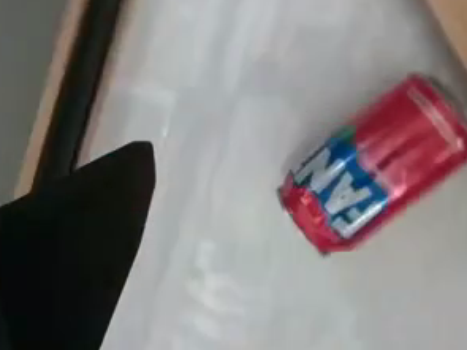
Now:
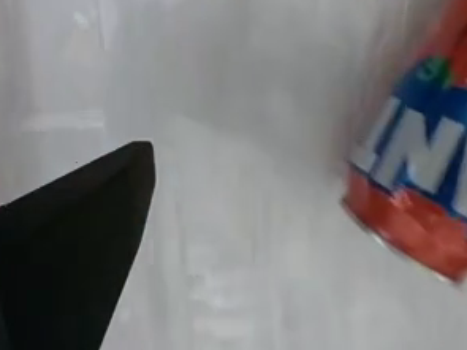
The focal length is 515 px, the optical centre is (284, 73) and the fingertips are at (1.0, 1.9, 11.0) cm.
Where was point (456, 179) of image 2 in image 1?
[331, 192]
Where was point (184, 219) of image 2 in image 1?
[196, 173]
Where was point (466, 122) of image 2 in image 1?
[348, 164]
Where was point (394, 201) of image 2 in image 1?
[303, 199]
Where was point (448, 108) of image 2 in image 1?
[343, 154]
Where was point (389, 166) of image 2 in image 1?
[304, 173]
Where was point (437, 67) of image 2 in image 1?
[351, 131]
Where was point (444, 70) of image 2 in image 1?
[353, 134]
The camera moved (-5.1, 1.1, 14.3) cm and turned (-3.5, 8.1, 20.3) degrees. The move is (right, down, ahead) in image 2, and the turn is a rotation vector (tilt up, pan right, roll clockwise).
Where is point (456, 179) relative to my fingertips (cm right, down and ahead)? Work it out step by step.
Match in image 1: (331, 192)
Lens distortion: small
Corrected for the turn = (331, 192) rotated by (3.5, -8.1, -20.3) degrees = (292, 149)
Parallax in x = 292 - 456 = -164 px
Pixels from centre = 292 - 284 = 8 px
Depth = (focal length * move right - pixels from centre * move ahead) / parallax = (515 * (-5.1) - 8 * 14.3) / (-164) = (-2626.5 - 114.4) / (-164) = -2740.9 / (-164) = 16.7 cm
Right of the camera = (x - centre x) * depth / focal length = (456 - 284) * 16.7 / 515 = 5.6 cm
Down from the camera = (y - centre y) * depth / focal length = (179 - 73) * 16.7 / 515 = 3.4 cm
From the fingertips = (right, down, depth) - fingertips = (5.6, 3.4, 16.7) - (1.0, 1.9, 11.0) = (4.6, 1.5, 5.7) cm
Would the fingertips close on that exact spot? no
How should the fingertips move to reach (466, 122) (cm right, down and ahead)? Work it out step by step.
Match in image 1: (348, 164)
Lens distortion: small
Corrected for the turn = (348, 164) rotated by (3.5, -8.1, -20.3) degrees = (298, 117)
Parallax in x = 298 - 466 = -168 px
Pixels from centre = 298 - 284 = 14 px
Depth = (focal length * move right - pixels from centre * move ahead) / parallax = (515 * (-5.1) - 14 * 14.3) / (-168) = (-2626.5 - 200.2) / (-168) = -2826.7 / (-168) = 16.8 cm
Right of the camera = (x - centre x) * depth / focal length = (466 - 284) * 16.8 / 515 = 5.9 cm
Down from the camera = (y - centre y) * depth / focal length = (122 - 73) * 16.8 / 515 = 1.6 cm
From the fingertips = (right, down, depth) - fingertips = (5.9, 1.6, 16.8) - (1.0, 1.9, 11.0) = (4.9, -0.3, 5.8) cm
Would the fingertips close on that exact spot? no
